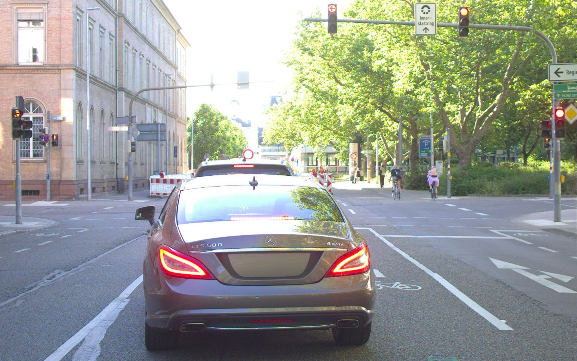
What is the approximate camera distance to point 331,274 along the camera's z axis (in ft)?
24.9

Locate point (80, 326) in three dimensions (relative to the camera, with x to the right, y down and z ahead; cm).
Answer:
(-202, 145, 1008)

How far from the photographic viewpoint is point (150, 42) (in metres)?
66.7

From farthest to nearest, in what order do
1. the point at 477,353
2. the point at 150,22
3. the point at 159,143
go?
the point at 159,143, the point at 150,22, the point at 477,353

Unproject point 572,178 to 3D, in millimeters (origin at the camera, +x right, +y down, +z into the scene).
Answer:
(13809, 79, 49837)

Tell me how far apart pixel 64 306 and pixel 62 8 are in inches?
1439

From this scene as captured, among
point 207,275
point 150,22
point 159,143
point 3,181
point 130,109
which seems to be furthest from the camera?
point 159,143

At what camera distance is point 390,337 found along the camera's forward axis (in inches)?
362

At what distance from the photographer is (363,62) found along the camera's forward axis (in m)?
68.0

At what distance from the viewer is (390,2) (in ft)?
183

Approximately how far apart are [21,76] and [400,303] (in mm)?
37556

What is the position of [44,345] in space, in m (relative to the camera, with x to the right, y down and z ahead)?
(-2.09, 1.44, 8.88)

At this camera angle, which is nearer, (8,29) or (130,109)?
(8,29)

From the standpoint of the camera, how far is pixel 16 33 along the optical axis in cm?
4622

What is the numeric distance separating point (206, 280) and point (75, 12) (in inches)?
1589

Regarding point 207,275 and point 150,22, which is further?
point 150,22

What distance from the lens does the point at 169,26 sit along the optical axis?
77.6 metres

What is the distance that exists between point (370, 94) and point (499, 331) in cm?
6165

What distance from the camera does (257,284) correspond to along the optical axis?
24.8 ft

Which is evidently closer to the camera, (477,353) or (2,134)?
(477,353)

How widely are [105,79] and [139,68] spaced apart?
10.2 meters

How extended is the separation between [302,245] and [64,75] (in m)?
40.2

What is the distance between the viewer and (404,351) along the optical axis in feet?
27.9
